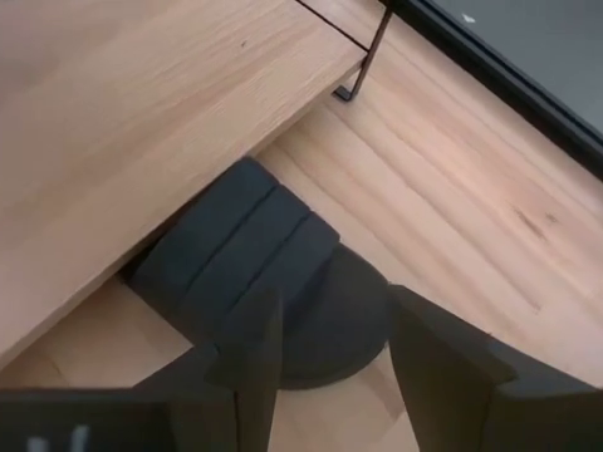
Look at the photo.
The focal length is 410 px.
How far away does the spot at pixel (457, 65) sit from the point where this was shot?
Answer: 14.6in
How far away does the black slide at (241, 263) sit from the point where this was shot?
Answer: 8.1in
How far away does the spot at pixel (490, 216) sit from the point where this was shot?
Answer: 12.0in
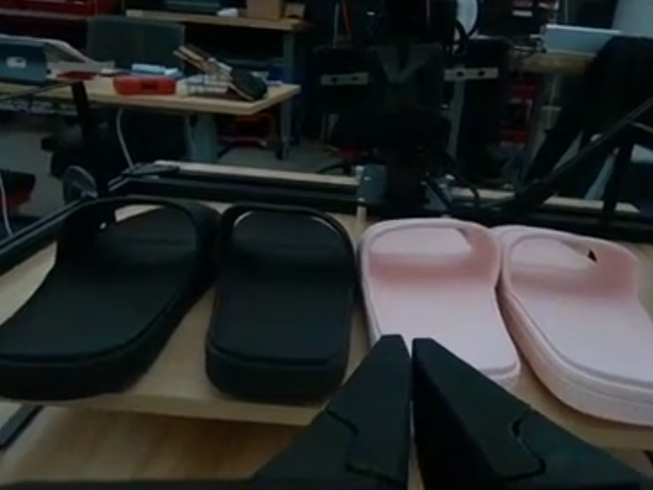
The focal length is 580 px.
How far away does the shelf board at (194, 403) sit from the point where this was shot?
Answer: 12.2in
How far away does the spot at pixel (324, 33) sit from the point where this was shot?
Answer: 156.5in
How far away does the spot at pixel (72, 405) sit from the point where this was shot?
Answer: 11.9in
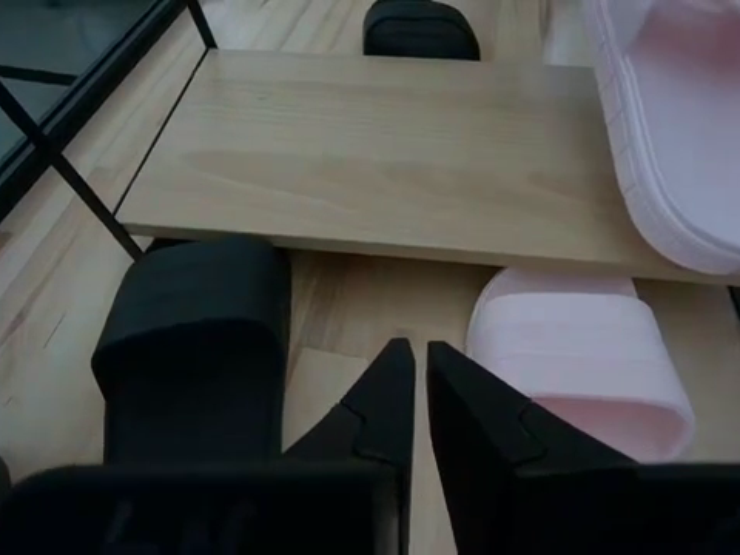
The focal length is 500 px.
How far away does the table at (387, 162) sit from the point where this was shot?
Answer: 13.3in
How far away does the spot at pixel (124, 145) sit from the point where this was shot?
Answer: 17.2in
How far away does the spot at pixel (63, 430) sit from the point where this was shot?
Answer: 11.3in
